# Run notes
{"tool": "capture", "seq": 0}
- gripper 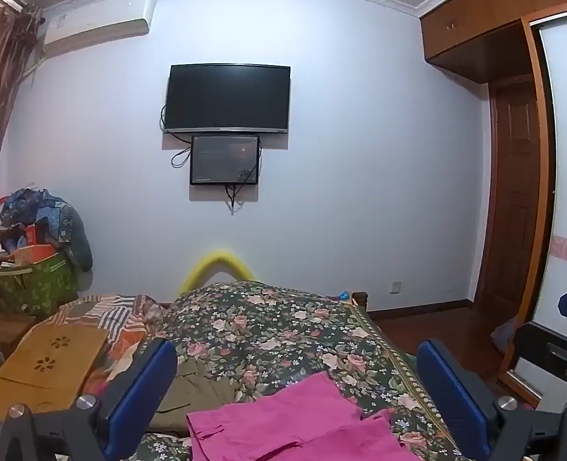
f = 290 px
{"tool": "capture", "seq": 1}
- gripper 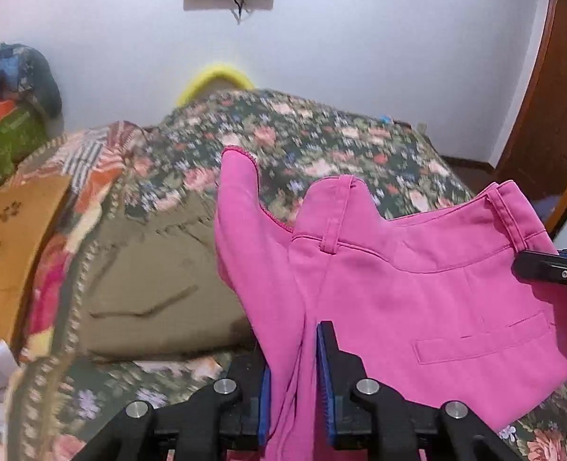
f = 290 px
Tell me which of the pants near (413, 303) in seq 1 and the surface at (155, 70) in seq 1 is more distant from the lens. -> The surface at (155, 70) in seq 1.
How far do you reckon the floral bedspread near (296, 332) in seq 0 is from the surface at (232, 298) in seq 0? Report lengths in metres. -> 0.3 meters.
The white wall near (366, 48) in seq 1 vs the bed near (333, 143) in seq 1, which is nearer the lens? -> The bed.
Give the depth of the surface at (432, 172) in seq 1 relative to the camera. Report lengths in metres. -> 0.5 meters.
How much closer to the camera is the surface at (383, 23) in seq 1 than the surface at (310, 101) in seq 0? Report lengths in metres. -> 0.5 meters.
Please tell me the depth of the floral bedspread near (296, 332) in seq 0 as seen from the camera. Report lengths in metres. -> 0.8 meters.
